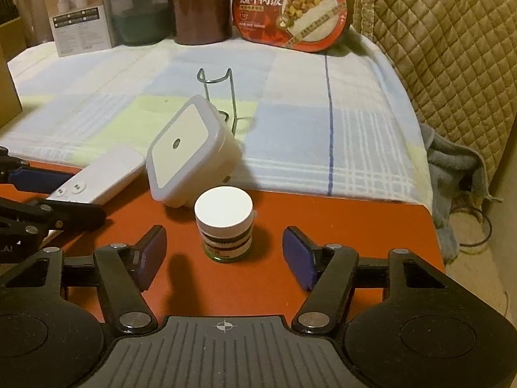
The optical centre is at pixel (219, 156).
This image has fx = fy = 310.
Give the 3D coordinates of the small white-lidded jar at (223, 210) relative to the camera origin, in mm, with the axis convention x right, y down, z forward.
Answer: (0, 27, 157)
